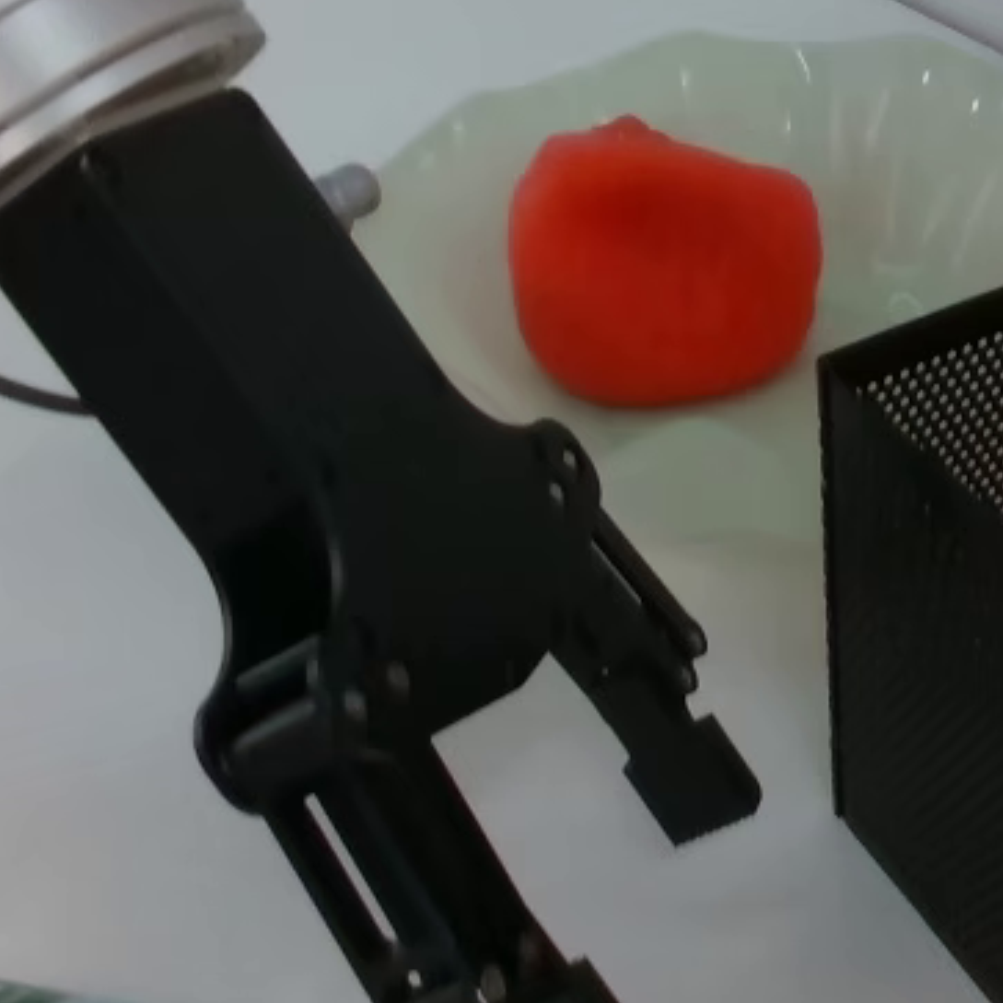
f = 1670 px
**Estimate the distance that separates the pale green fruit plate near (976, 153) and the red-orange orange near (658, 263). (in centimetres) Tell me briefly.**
Around 11.8 centimeters.

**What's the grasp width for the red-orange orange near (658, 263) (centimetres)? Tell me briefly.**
8.2 centimeters or so.

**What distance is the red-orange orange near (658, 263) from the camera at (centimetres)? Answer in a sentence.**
The depth is 42.5 centimeters.

